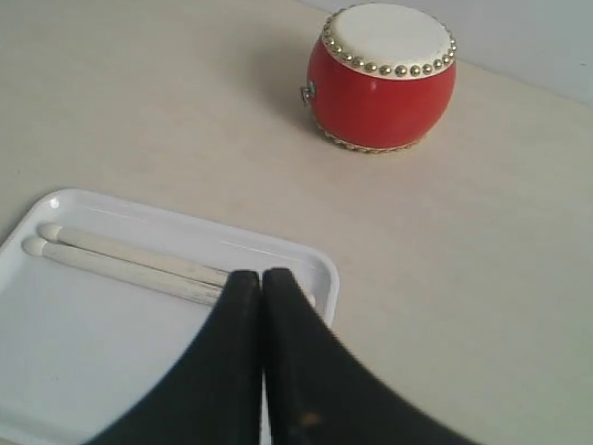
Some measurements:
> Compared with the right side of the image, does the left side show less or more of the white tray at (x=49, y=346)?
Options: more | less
more
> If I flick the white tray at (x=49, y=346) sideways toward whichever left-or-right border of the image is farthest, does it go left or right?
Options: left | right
right
